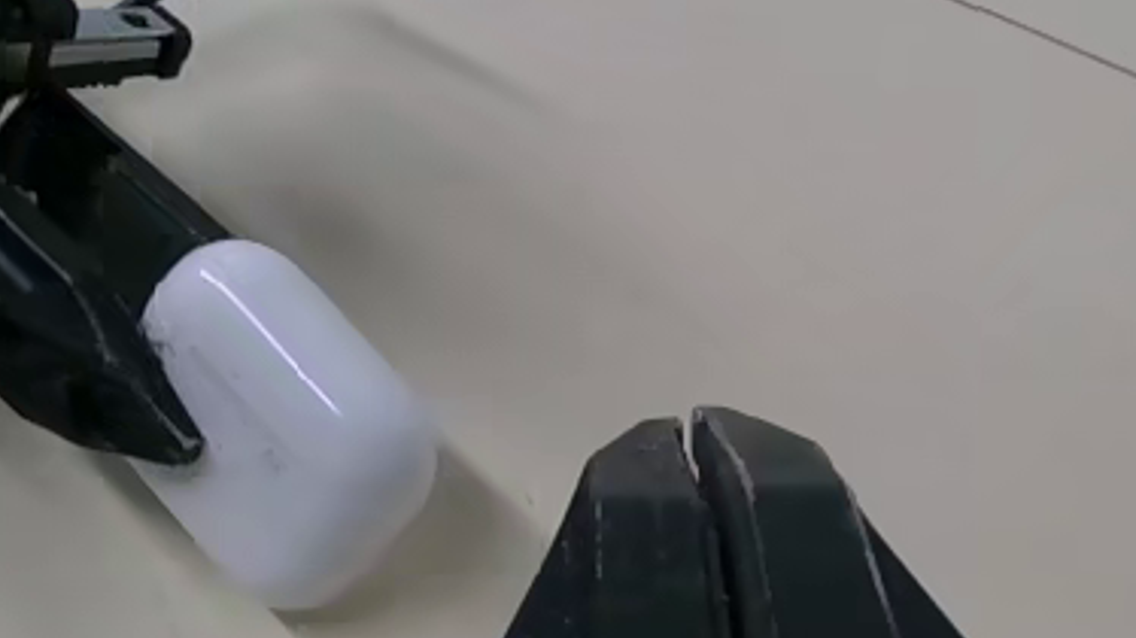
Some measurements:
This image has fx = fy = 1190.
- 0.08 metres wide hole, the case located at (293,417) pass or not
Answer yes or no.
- Yes.
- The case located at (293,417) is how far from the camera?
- 172 millimetres.
